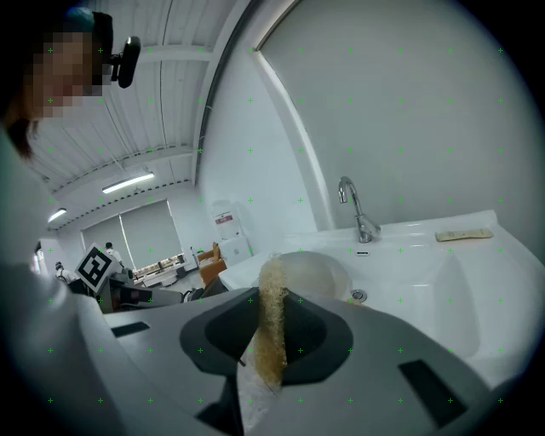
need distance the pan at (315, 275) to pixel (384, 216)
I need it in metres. 0.44 metres.
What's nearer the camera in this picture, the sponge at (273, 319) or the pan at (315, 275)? The sponge.
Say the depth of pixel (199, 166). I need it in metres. 2.77 metres.
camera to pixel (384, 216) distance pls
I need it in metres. 0.51 metres.
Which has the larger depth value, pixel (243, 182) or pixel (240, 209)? Pixel (240, 209).
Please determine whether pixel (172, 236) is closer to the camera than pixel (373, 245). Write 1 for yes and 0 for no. 0
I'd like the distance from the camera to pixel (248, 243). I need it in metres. 1.52 metres.
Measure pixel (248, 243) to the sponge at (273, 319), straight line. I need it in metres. 1.47 metres.
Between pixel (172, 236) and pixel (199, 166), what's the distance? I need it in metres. 2.21 metres.
